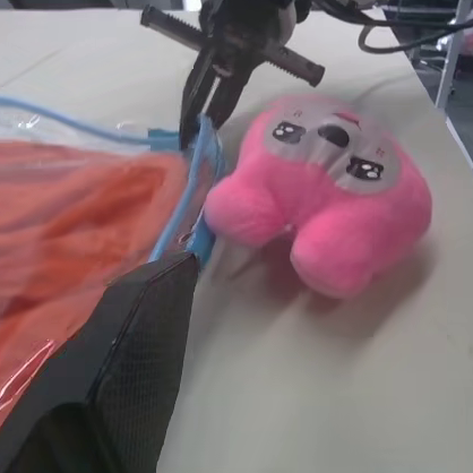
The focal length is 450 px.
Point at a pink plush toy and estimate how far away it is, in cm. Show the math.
Position in the image: (320, 175)
Endpoints: (242, 144), (411, 248)
Span in pixels = √((411 − 242)² + (248 − 144)²) = 198 px
True span ≈ 8.7 cm
Distance = focal length × true span / span in pixels = 450 × 8.7 / 198 = 19.8 cm
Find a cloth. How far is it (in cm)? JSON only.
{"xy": [44, 221], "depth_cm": 18.5}
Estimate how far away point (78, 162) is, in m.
0.224
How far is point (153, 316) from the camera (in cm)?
7.4
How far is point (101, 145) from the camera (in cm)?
27.6
